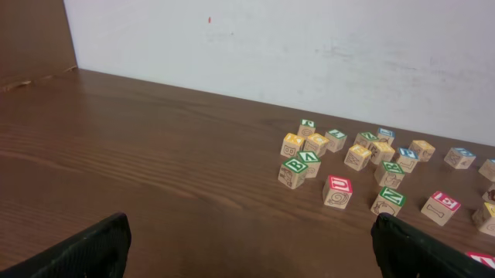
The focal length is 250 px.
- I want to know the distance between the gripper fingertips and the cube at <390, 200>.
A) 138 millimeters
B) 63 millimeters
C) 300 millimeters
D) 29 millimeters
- C) 300 millimeters
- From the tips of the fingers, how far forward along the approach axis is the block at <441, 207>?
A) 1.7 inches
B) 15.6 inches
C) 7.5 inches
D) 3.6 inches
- C) 7.5 inches
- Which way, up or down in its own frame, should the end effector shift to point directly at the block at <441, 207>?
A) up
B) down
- B) down
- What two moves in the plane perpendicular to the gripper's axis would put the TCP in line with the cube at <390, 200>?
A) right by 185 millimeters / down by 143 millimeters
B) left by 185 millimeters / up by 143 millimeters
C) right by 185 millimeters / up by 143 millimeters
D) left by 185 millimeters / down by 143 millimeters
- A) right by 185 millimeters / down by 143 millimeters
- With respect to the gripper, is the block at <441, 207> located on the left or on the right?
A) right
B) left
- A) right
